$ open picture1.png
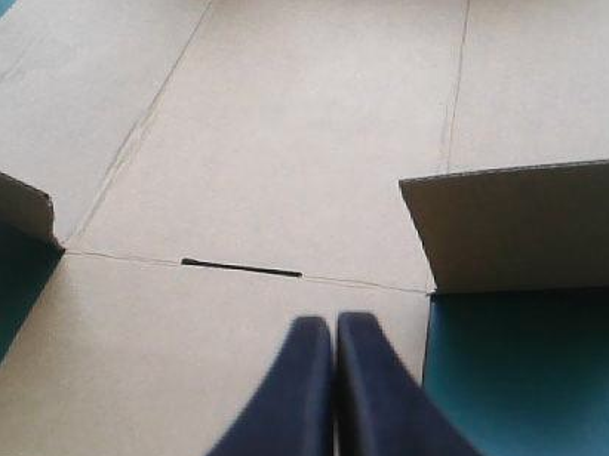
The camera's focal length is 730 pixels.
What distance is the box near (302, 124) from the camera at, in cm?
41.6 centimetres.
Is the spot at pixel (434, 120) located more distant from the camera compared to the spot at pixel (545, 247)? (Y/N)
Y.
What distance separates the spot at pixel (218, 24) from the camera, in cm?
49.3 centimetres.
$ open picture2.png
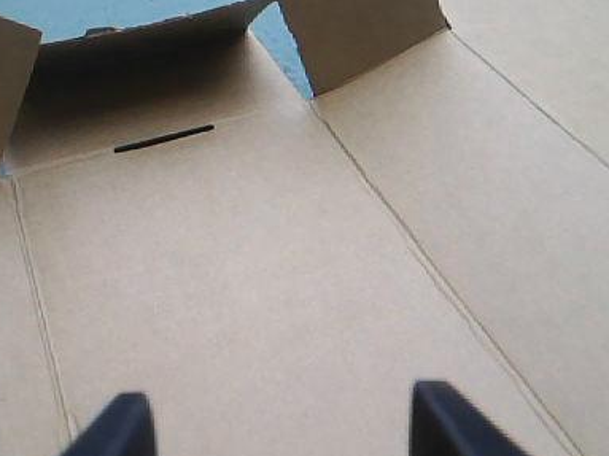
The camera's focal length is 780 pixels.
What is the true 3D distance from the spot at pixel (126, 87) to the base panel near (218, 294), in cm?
19.0 centimetres.
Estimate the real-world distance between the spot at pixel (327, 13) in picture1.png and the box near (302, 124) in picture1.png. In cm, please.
11.7 centimetres.
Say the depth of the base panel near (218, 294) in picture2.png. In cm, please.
36.1 centimetres.
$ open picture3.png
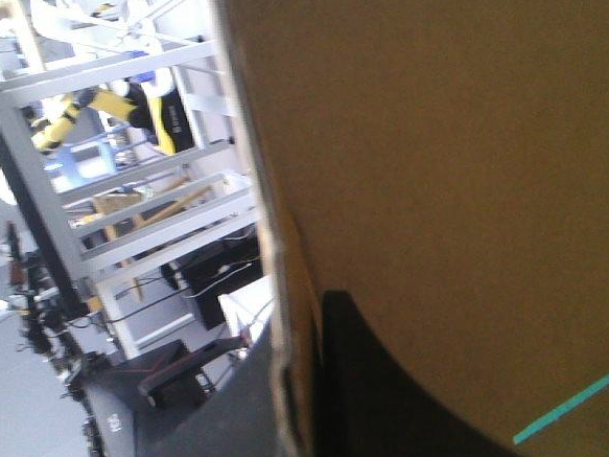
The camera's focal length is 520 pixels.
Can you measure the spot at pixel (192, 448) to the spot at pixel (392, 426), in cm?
2.5 centimetres.
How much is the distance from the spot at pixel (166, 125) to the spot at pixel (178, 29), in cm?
56.8 centimetres.
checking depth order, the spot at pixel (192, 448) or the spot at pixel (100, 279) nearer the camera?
The spot at pixel (192, 448).
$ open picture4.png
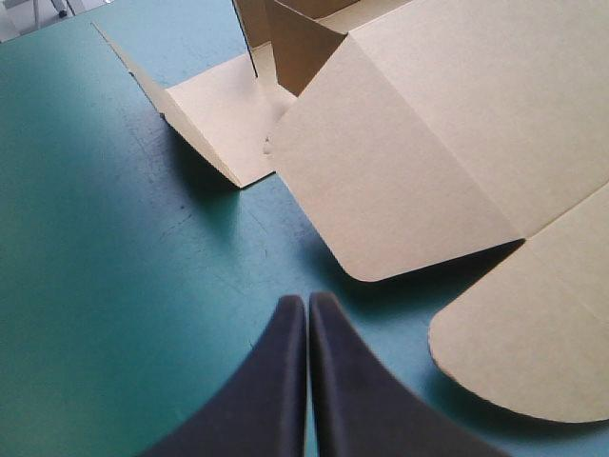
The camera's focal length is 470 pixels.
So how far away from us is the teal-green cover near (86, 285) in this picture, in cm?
33.6 centimetres.
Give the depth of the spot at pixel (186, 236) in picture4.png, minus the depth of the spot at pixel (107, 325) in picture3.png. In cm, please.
-154.6 centimetres.
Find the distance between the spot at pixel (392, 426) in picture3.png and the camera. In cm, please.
6.9 centimetres.
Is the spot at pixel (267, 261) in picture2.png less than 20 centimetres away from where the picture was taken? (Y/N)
N.
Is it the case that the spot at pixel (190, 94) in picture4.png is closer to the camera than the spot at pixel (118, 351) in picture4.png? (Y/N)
N.
